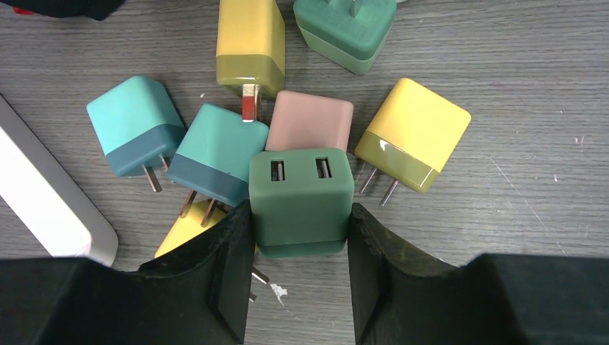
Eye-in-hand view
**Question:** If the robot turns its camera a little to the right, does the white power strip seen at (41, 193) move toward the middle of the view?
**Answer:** No.

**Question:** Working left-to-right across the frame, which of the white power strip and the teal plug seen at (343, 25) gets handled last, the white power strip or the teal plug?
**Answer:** The teal plug.

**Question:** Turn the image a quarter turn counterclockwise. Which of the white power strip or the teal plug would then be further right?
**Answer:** The white power strip.

